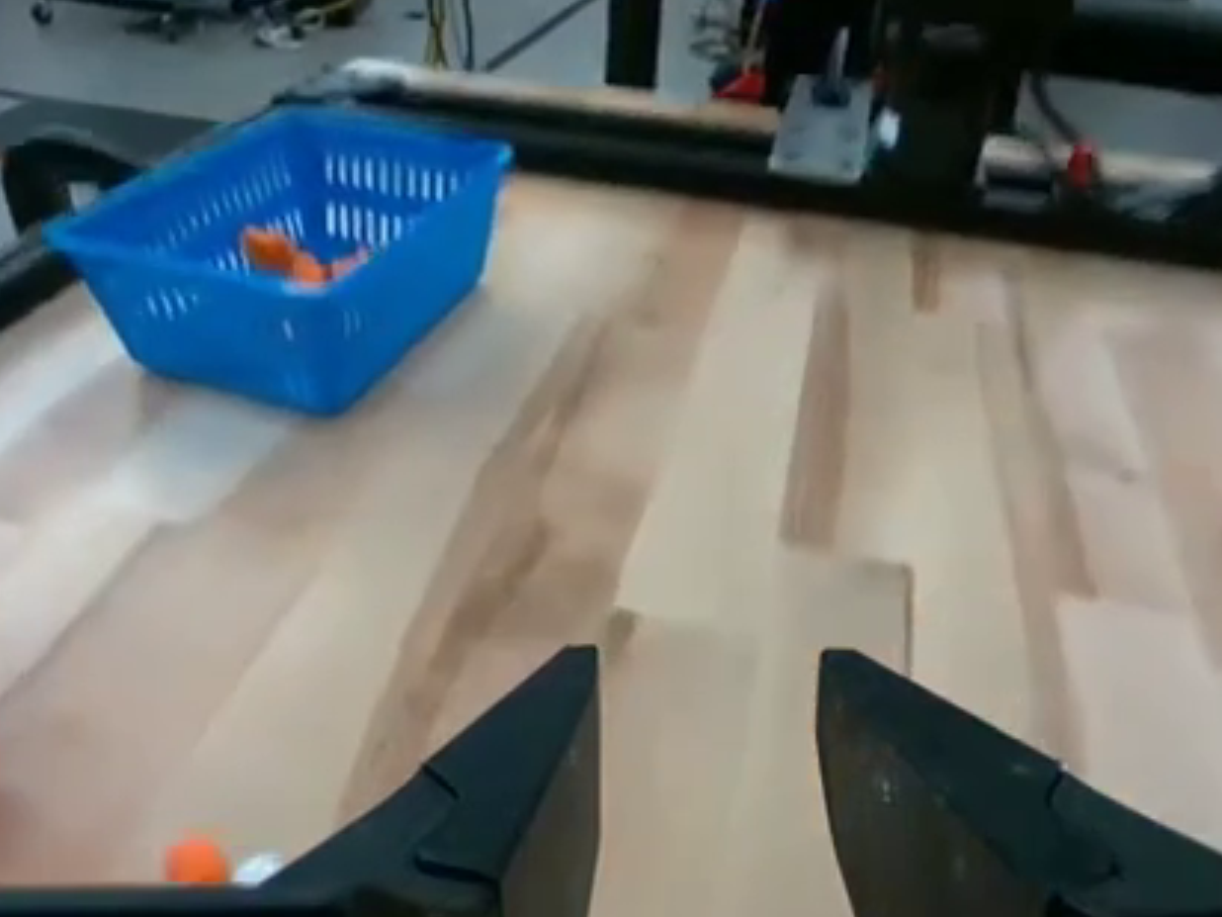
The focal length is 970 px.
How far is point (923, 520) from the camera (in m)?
0.322
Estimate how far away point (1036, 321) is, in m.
0.439
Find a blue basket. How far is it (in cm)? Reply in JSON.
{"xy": [336, 176], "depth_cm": 44.1}
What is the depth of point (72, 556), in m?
0.287
